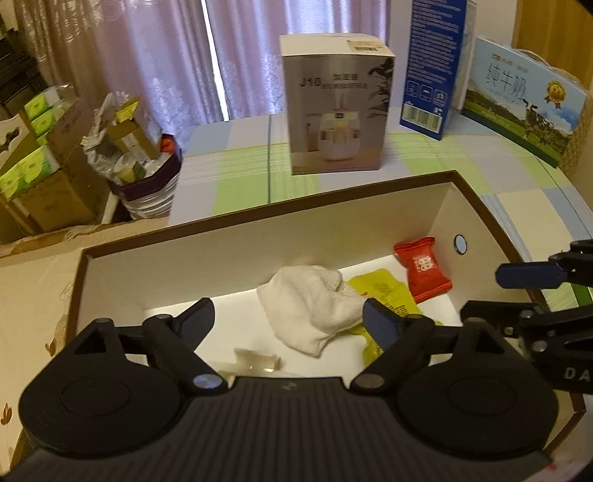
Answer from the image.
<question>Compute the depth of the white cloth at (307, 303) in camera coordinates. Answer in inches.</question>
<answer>8.3 in</answer>
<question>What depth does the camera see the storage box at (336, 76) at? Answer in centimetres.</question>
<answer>26.7 cm</answer>
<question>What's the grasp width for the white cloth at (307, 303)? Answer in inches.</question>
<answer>3.0 in</answer>
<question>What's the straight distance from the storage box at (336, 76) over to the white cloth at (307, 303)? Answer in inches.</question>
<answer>9.4 in</answer>
